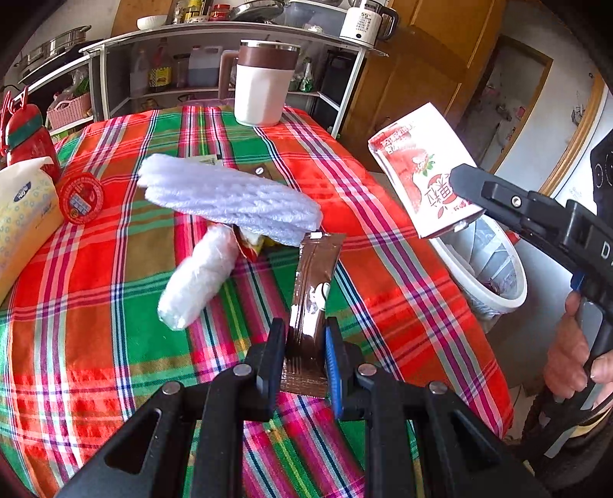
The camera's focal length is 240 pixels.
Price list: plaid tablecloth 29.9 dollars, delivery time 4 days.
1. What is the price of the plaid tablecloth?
The plaid tablecloth costs 29.9 dollars.
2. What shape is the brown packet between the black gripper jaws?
It is a long, narrow rectangle.
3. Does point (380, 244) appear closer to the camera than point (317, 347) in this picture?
no
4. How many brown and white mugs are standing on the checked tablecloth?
One
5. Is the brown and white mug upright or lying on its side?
Upright
